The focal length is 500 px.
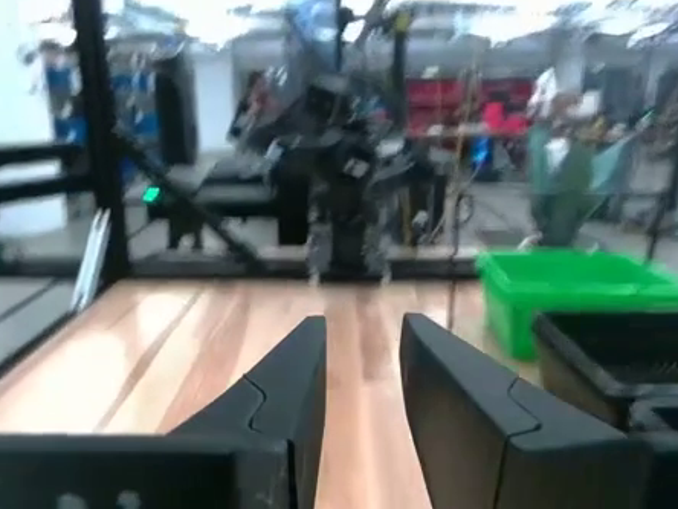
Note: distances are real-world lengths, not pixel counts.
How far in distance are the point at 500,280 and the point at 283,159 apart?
0.946 ft

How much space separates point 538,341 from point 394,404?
0.140m

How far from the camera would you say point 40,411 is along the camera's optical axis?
424 mm

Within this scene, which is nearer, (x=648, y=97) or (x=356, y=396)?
(x=356, y=396)

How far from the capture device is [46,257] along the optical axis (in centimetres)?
77.1

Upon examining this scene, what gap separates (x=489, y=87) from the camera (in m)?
3.983

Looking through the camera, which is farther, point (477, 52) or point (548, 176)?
point (477, 52)

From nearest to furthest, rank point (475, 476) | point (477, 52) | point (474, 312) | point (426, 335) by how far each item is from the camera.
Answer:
1. point (475, 476)
2. point (426, 335)
3. point (474, 312)
4. point (477, 52)

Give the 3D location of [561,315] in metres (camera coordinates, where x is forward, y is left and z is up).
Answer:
(0.385, -0.170, -0.047)

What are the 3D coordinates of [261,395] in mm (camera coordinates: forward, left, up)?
(67, 11, -19)

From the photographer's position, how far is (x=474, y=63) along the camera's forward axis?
12.942ft

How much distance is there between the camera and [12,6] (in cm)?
311.3

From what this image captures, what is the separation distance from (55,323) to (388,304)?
16.62 inches

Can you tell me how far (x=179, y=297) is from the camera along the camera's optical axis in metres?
0.680

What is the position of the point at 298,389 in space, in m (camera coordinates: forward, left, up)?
(0.069, 0.006, -0.019)

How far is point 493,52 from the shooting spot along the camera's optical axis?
3.893 m

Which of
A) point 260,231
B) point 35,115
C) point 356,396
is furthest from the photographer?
point 35,115

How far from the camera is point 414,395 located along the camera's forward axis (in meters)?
0.094

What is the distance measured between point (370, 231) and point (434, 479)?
666mm

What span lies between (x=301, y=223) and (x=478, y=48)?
136.68 inches

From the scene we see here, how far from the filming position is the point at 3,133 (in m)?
3.145

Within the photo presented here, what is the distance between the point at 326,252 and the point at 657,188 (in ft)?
13.092

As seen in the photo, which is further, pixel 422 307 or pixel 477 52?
pixel 477 52
